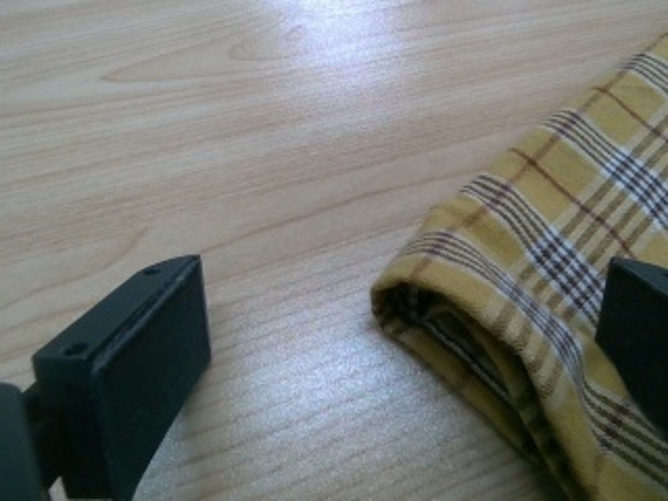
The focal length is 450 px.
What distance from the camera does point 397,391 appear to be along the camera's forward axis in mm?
95

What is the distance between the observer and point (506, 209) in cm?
9.4

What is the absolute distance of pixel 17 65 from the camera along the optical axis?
0.15m

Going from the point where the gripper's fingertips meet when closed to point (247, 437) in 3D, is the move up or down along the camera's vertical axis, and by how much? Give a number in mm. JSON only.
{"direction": "down", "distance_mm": 30}

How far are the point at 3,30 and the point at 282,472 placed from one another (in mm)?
172

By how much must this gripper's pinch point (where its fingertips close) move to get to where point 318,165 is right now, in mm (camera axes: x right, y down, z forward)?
(-21, -31, 12)

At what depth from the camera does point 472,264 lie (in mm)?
83

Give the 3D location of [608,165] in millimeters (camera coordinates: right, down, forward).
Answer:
(64, -20, 101)

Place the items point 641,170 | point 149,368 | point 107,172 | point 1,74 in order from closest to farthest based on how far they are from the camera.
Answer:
1. point 149,368
2. point 641,170
3. point 107,172
4. point 1,74

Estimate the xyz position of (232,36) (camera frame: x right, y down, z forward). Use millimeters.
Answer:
(-34, -71, 153)

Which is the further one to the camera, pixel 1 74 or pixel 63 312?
pixel 1 74

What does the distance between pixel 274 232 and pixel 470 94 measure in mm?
74

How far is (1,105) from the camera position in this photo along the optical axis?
0.14 metres

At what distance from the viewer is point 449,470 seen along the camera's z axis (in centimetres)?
8.7

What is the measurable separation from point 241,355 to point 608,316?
0.07 m

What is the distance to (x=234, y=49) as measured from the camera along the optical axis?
0.15 meters

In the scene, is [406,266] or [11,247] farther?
[11,247]

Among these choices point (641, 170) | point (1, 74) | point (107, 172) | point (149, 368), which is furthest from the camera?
point (1, 74)

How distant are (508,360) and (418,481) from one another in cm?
3.0

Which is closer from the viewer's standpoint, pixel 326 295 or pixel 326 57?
pixel 326 295

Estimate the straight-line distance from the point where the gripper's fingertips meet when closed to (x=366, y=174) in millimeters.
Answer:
31

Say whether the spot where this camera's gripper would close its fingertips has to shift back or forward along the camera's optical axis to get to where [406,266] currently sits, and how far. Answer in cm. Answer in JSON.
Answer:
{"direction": "back", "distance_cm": 3.0}

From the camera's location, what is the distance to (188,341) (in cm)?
8.0

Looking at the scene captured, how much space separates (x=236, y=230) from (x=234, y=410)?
4.3 centimetres

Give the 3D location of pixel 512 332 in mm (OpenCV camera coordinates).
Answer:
(30, 14, 75)

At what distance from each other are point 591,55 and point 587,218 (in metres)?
0.08

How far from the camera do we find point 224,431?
3.66 inches
